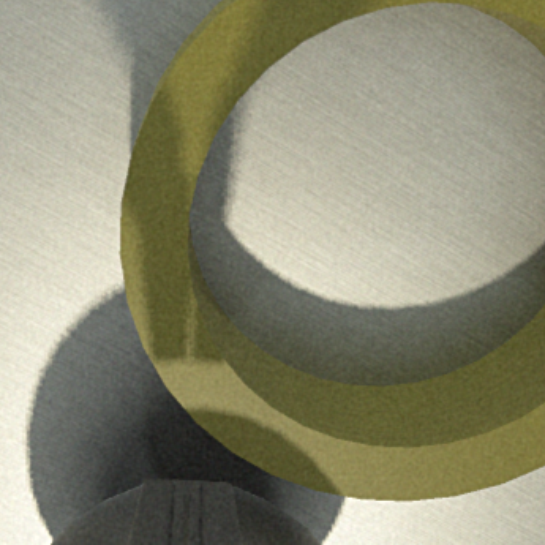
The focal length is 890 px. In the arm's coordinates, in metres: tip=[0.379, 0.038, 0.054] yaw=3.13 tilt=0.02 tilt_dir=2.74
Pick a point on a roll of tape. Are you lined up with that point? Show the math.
Roll of tape: at (515, 384)
Spot straight below the gripper: (188, 370)
Gap right in the picture ≈ 0.061 m
Gap up in the picture ≈ 0.007 m
Picture right, in the arm's axes = (cos(yaw), sin(yaw)) = (cos(3.13), sin(3.13)) = (-1.000, 0.012)
Picture up, in the arm's axes = (-sin(yaw), cos(yaw)) = (-0.012, -1.000)
Move = gap right * picture right + gap up * picture up = 0.061 * (-1.000, 0.012) + 0.007 * (-0.012, -1.000) = (-0.061, -0.006) m
Target = tip + move = (0.379, 0.038) + (-0.061, -0.006) = (0.318, 0.032) m
Distance to move = sqrt((-0.061)^2 + (-0.006)^2) = 0.061 m
Lined up (within 0.02 m)? 0.061 >= 0.02, so no
